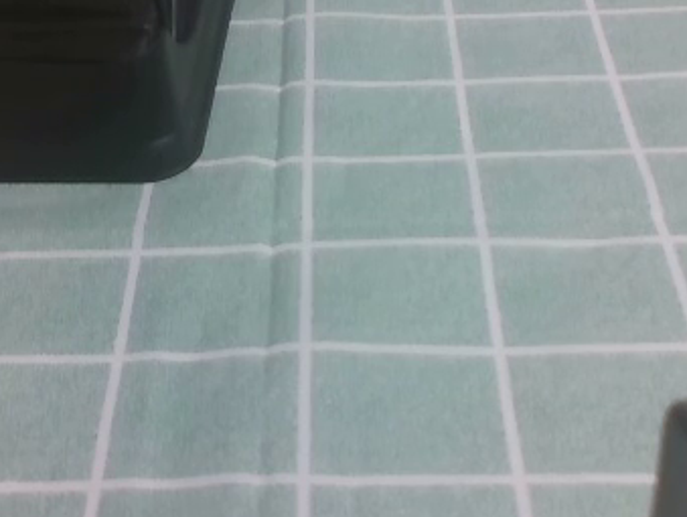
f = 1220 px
Which one is deeper in the image, the spot at (416, 457) or the spot at (155, 213)?
spot at (155, 213)
Depth check: which is nearer the camera, the spot at (347, 53) or the spot at (570, 359)?
spot at (570, 359)
Is the spot at (142, 335) less than 30 in from the camera? Return a boolean.
True
